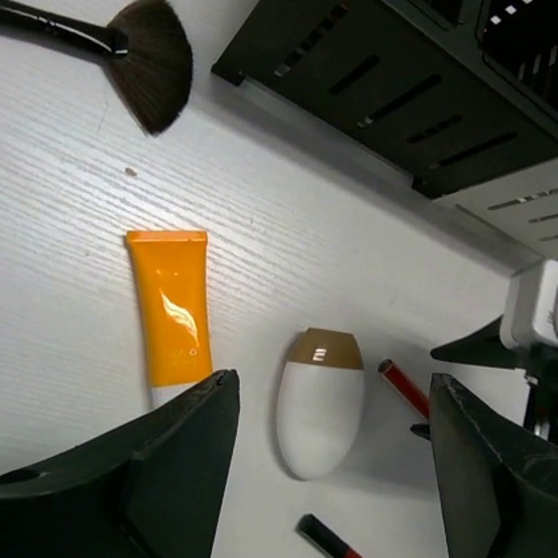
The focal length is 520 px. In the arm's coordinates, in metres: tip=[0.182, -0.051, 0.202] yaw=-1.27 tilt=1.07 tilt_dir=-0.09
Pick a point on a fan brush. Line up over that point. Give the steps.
Fan brush: at (143, 47)
Spot straight below the gripper: (168, 369)
Gap right in the image ≈ -0.018 m
Gap up in the image ≈ 0.186 m
Image right, in the arm's axes = (cos(yaw), sin(yaw)) = (cos(-1.27), sin(-1.27)) = (0.296, -0.955)
Image up, in the arm's axes = (-sin(yaw), cos(yaw)) = (0.955, 0.296)
Move = gap right · image right + gap up · image up = -0.018 · (0.296, -0.955) + 0.186 · (0.955, 0.296) = (0.172, 0.072) m
New position = tip + move = (0.182, -0.051) + (0.172, 0.072) = (0.354, 0.021) m
Distance to move = √(0.172² + 0.072²) = 0.186 m
Lined up to begin with (within 0.02 m)? 0.186 ≥ 0.02, so no
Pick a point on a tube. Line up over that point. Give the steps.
Tube: at (169, 259)
Spot straight below the gripper: (168, 369)
Gap right in the image ≈ 0.001 m
Gap up in the image ≈ 0.064 m
Image right, in the arm's axes = (cos(yaw), sin(yaw)) = (cos(-1.27), sin(-1.27)) = (0.296, -0.955)
Image up, in the arm's axes = (-sin(yaw), cos(yaw)) = (0.955, 0.296)
Move = gap right · image right + gap up · image up = 0.001 · (0.296, -0.955) + 0.064 · (0.955, 0.296) = (0.061, 0.018) m
New position = tip + move = (0.182, -0.051) + (0.061, 0.018) = (0.243, -0.033) m
Distance to move = √(0.061² + 0.018²) = 0.064 m
Lined up to begin with (within 0.02 m)? 0.064 ≥ 0.02, so no
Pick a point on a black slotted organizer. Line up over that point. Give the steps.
Black slotted organizer: at (460, 89)
Spot straight below the gripper: (168, 369)
Gap right in the image ≈ 0.124 m
Gap up in the image ≈ 0.152 m
Image right, in the arm's axes = (cos(yaw), sin(yaw)) = (cos(-1.27), sin(-1.27)) = (0.296, -0.955)
Image up, in the arm's axes = (-sin(yaw), cos(yaw)) = (0.955, 0.296)
Move = gap right · image right + gap up · image up = 0.124 · (0.296, -0.955) + 0.152 · (0.955, 0.296) = (0.182, -0.073) m
New position = tip + move = (0.182, -0.051) + (0.182, -0.073) = (0.364, -0.124) m
Distance to move = √(0.182² + (-0.073)²) = 0.196 m
Lined up to begin with (within 0.02 m)? 0.196 ≥ 0.02, so no
